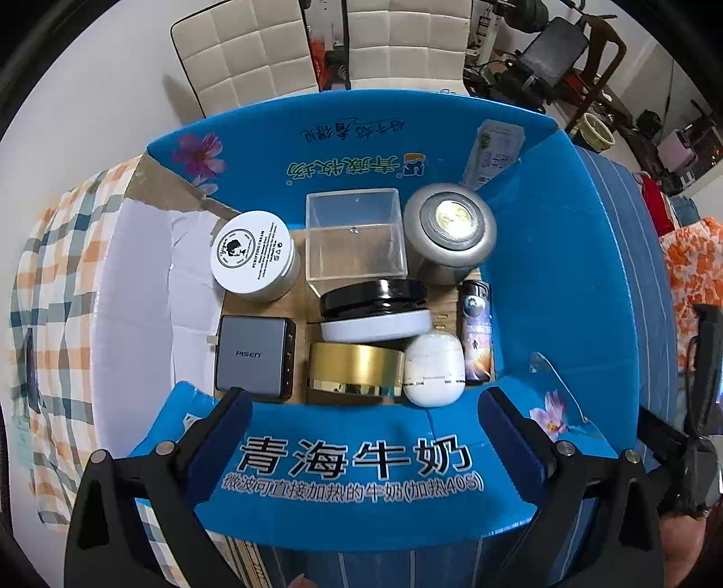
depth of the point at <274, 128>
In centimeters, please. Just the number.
15.8
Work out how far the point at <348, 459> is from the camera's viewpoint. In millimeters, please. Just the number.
153
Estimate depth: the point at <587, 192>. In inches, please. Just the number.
5.1
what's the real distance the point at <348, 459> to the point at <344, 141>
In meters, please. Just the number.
0.213
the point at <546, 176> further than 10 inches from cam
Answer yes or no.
no
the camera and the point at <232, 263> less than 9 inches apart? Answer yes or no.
yes
